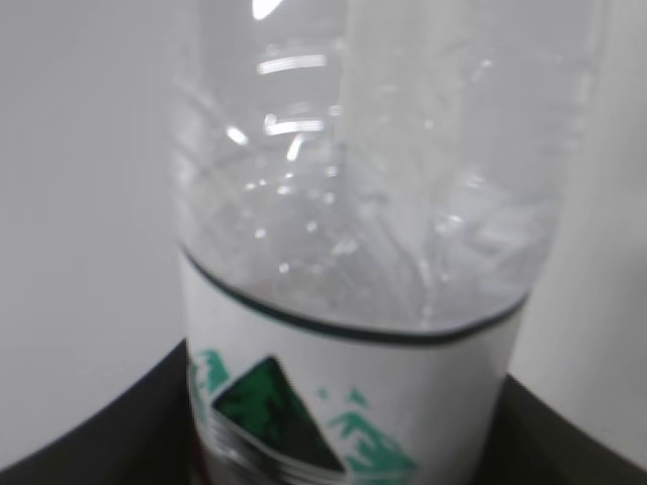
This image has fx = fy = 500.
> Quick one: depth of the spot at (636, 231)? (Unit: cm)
21.1
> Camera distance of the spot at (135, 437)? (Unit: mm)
75
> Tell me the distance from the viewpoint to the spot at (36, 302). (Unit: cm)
30.2
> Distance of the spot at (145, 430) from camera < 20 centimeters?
yes
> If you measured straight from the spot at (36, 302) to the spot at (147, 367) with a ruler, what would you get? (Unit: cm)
7.6
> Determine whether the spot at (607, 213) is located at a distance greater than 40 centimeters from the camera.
no
